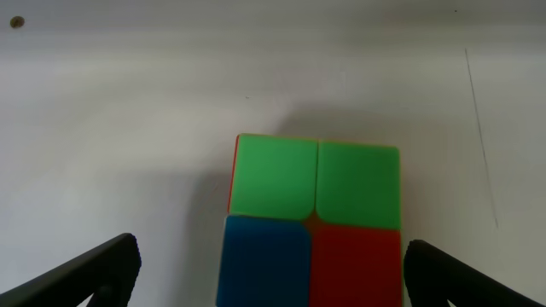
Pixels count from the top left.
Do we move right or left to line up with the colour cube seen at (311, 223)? Right.
